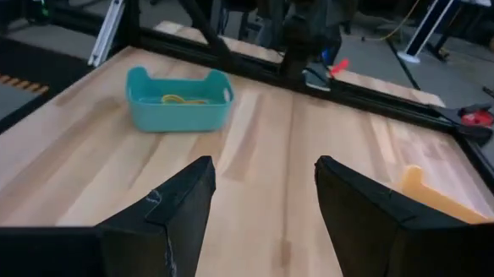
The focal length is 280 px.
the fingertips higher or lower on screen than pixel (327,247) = higher
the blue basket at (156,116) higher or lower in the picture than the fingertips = higher
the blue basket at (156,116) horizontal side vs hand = left
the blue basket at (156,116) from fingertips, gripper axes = left: 13.0 cm, down: 6.8 cm, forward: 26.1 cm
